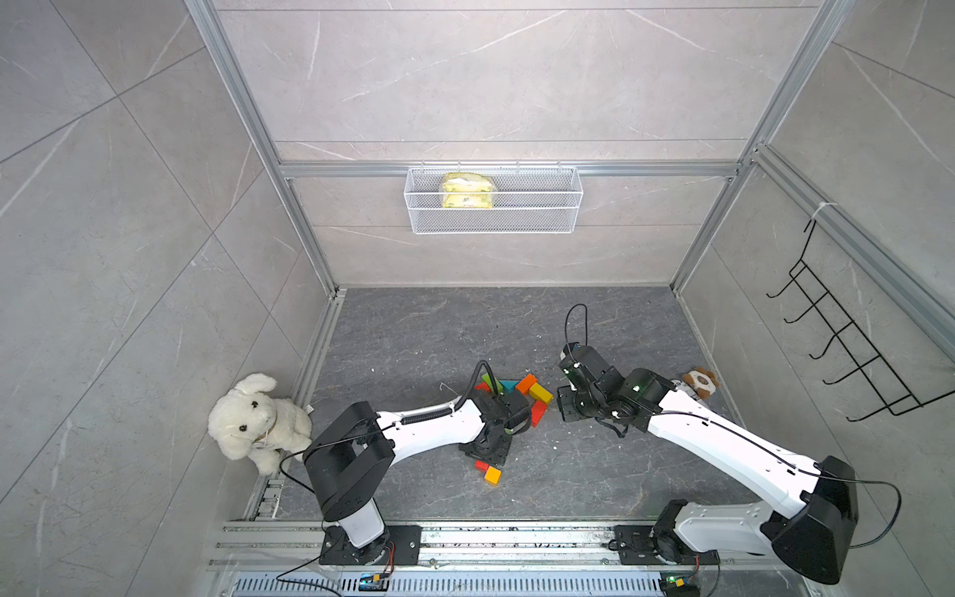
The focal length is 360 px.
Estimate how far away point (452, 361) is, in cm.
104.6
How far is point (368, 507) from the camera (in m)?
0.555
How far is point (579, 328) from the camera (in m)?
1.128
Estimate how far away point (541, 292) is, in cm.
122.4
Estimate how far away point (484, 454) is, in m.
0.741
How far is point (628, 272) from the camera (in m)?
1.231
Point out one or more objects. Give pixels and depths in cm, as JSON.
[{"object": "aluminium base rail", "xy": [260, 559], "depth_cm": 73.6}]
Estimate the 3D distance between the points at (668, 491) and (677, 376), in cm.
32.2
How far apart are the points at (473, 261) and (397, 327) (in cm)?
32.3
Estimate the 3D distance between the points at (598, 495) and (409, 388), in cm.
53.7
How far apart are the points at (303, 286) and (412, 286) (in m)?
0.336
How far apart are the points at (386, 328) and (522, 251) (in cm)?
49.2
